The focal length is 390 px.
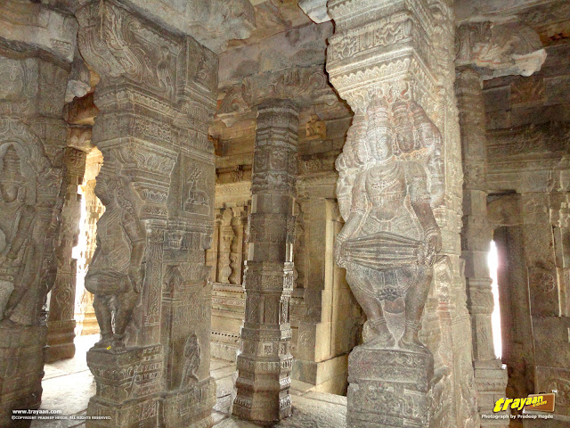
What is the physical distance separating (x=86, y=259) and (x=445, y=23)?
12233 mm

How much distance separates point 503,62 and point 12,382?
23.5 ft

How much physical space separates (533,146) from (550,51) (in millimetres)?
1796

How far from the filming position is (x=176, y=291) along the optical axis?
13.0 ft

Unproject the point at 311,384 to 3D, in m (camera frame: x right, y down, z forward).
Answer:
(0.53, 3.45, 7.78)

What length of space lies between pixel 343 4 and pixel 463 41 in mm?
2431

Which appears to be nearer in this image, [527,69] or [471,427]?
[471,427]

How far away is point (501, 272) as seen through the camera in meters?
8.52

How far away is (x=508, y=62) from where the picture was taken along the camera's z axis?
16.5 ft

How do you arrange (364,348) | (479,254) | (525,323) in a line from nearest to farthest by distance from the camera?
(364,348) → (479,254) → (525,323)

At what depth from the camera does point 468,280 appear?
5453mm

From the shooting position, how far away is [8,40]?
470 centimetres

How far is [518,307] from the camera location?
26.0ft

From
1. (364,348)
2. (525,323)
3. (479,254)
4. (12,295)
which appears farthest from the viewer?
(525,323)

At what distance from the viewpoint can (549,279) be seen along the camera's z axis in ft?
22.0

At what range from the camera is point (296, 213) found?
9.20 meters

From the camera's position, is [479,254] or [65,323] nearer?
[479,254]

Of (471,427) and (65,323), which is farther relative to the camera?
(65,323)

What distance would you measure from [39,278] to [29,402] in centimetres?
144

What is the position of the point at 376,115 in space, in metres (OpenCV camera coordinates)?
(0.75, -0.80, 3.14)

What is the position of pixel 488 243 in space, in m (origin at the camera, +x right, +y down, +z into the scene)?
(2.93, 0.43, 5.54)

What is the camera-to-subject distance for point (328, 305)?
8656mm

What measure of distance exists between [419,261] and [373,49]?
1719 mm
